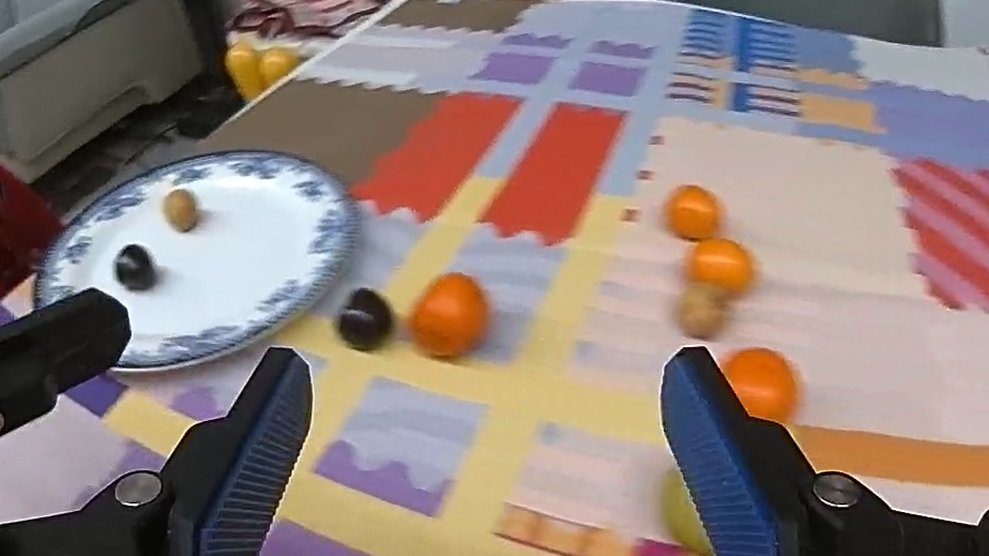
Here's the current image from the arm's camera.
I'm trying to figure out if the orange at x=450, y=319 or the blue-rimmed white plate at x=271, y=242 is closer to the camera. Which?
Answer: orange
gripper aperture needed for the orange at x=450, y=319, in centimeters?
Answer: 3.4
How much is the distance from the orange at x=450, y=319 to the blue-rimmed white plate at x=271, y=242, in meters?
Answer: 0.154
